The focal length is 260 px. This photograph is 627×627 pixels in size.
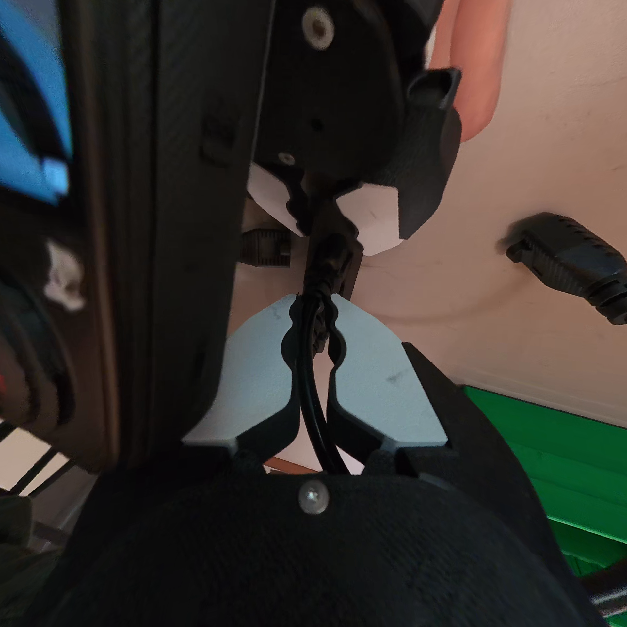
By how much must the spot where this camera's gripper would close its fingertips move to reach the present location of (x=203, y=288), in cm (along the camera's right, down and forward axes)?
(-1.6, 0.4, -10.6)

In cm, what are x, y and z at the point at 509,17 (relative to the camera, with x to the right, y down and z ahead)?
(8.5, -12.8, 11.3)

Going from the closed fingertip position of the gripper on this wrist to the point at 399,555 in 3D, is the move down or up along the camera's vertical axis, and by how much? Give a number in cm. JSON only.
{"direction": "down", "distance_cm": 4.7}

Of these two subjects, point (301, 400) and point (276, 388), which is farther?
point (301, 400)

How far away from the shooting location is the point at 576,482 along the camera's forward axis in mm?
192

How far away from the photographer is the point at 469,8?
0.069m

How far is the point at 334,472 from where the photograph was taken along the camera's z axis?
0.087m

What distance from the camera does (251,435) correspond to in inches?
2.56

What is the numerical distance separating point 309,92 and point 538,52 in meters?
0.134

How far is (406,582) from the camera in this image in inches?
1.59

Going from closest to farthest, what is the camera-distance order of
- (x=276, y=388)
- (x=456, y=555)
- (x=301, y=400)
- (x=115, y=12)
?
(x=115, y=12) → (x=456, y=555) → (x=276, y=388) → (x=301, y=400)

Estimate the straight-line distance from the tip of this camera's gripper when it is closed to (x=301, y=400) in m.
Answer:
0.058

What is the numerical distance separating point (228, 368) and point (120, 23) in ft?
0.246

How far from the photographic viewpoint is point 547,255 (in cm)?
14.1

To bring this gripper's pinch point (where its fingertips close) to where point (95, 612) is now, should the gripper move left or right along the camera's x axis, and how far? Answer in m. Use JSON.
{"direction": "left", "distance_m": 0.031}

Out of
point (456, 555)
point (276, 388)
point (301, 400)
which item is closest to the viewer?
point (456, 555)

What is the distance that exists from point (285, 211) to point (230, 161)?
0.114 meters

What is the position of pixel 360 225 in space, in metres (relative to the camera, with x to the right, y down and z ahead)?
(0.022, -0.041, 0.124)

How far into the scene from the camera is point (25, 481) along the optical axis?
1395 millimetres

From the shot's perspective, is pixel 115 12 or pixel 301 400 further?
pixel 301 400

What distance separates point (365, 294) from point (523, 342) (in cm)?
13.3

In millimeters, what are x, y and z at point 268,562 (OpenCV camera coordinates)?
(-7, 40, 42)

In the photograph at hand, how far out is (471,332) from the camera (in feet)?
0.723

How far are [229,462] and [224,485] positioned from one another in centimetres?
1.0

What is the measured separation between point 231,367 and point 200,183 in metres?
0.063

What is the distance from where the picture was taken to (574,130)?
5.09 inches
